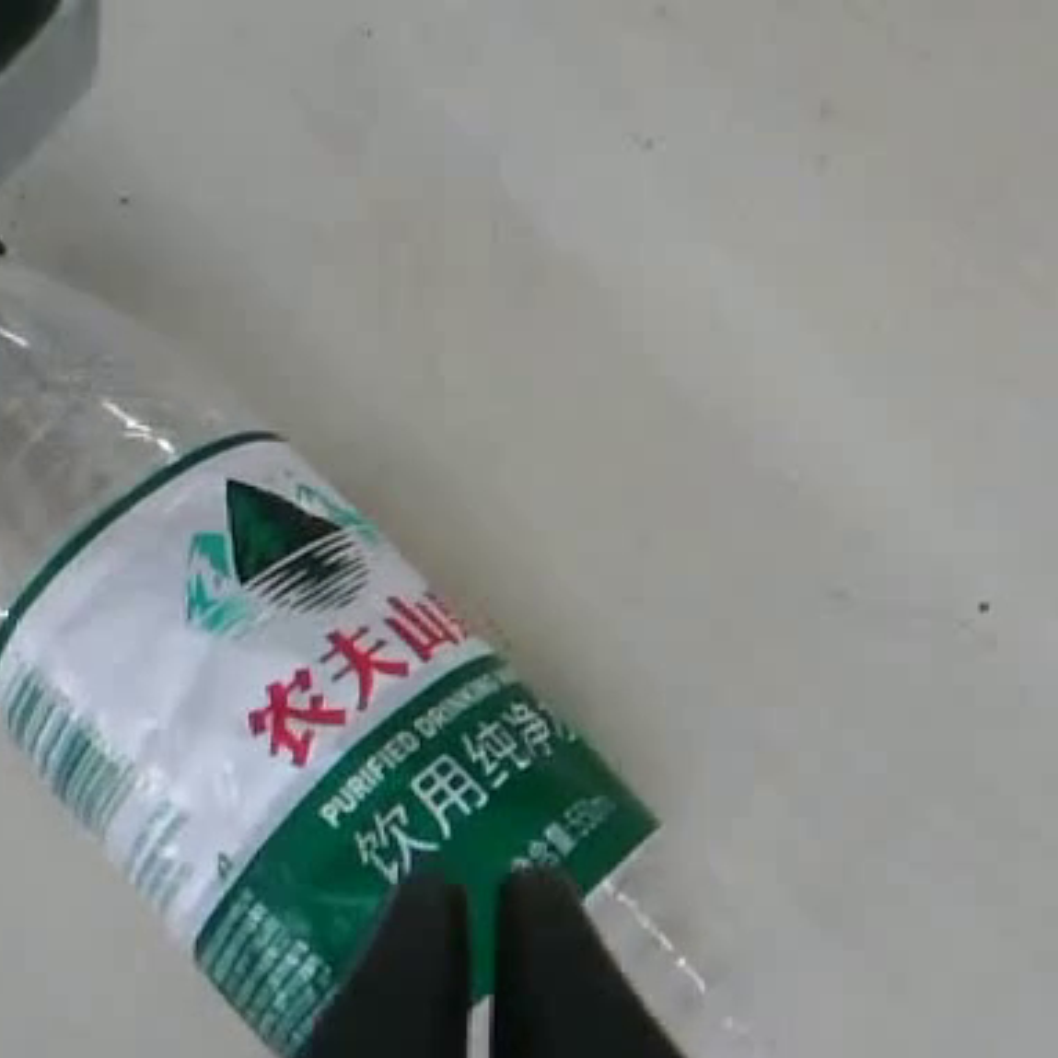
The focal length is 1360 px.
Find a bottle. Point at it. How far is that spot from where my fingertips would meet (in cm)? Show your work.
Where the fingertips would meet: at (477, 966), depth ≈ 12.0 cm
Bottle: at (241, 689), depth ≈ 20.4 cm
Ahead = object depth - fingertip depth = 20.4 - 12.0 = 8.4 cm
Right of the fingertips ≈ -3.6 cm
Down from the fingertips ≈ -1.9 cm
Total distance = sqrt(ahead^2 + right^2 + down^2) = sqrt(8.4^2 + (-3.6)^2 + (-1.9)^2) = 9.3 cm
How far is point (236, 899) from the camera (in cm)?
20.1
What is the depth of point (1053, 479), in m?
0.228
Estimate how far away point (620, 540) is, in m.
0.248
